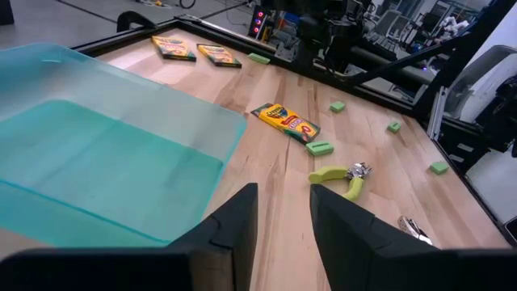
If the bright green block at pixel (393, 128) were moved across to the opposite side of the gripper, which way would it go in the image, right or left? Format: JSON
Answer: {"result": "left"}
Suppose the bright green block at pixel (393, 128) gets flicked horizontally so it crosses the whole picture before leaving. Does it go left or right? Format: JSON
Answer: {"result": "left"}
